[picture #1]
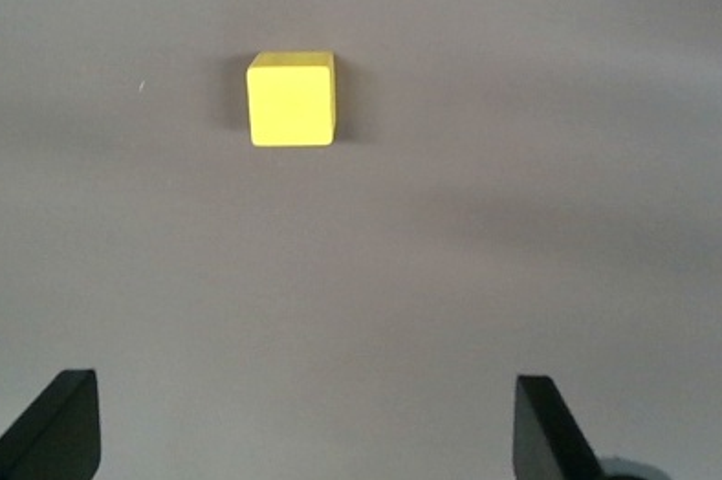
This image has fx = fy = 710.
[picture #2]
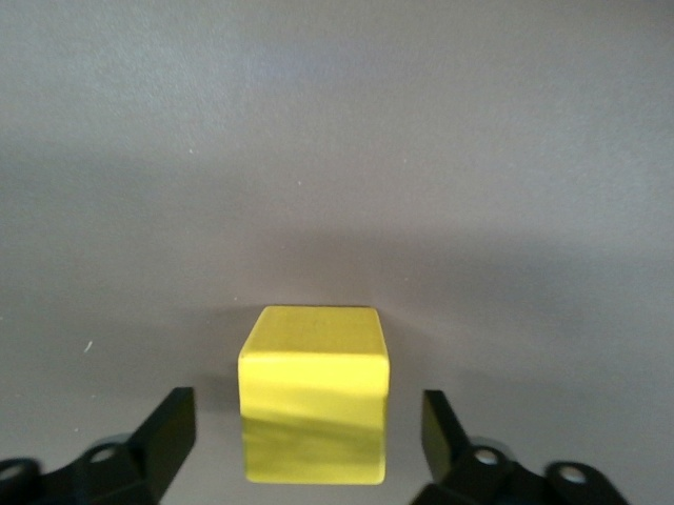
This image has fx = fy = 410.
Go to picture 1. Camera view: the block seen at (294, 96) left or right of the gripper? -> Left.
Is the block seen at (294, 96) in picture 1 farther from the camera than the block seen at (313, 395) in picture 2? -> Yep.
